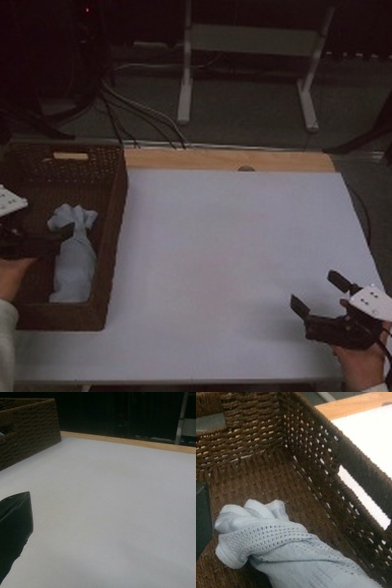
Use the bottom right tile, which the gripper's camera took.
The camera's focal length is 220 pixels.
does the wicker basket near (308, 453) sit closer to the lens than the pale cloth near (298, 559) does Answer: No
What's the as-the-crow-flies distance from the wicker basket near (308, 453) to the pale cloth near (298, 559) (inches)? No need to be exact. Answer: About 6 inches
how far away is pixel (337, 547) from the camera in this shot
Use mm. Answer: About 258 millimeters
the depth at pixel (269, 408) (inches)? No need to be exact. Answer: About 12 inches
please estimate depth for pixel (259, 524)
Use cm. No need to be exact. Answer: About 19 centimeters
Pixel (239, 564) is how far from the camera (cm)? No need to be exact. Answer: About 20 centimeters
